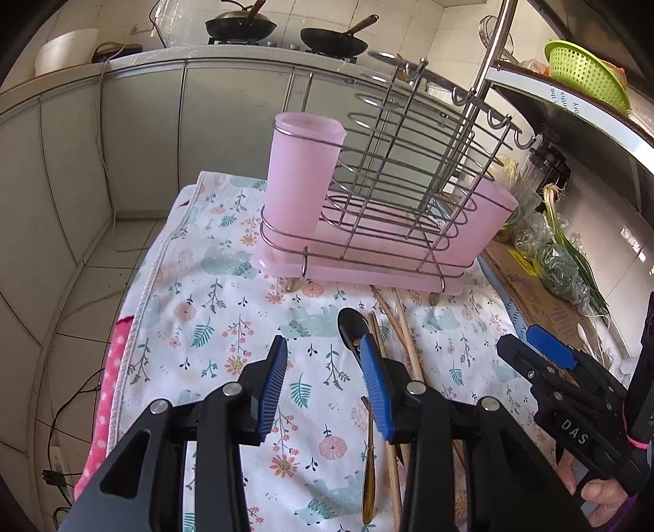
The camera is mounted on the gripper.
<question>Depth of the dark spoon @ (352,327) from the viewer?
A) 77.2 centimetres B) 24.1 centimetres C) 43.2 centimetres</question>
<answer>B) 24.1 centimetres</answer>
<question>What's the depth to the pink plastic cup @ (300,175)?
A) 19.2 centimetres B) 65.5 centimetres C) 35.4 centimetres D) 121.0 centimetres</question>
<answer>A) 19.2 centimetres</answer>
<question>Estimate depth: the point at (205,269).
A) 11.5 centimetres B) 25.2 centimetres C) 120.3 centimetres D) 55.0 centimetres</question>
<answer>B) 25.2 centimetres</answer>
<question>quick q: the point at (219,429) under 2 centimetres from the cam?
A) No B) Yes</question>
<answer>A) No</answer>
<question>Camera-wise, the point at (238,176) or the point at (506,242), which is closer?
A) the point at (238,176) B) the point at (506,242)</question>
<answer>A) the point at (238,176)</answer>
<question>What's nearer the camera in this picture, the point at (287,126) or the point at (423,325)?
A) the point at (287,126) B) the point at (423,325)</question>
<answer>A) the point at (287,126)</answer>
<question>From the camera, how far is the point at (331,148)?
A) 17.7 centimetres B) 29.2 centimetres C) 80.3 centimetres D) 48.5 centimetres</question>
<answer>A) 17.7 centimetres</answer>
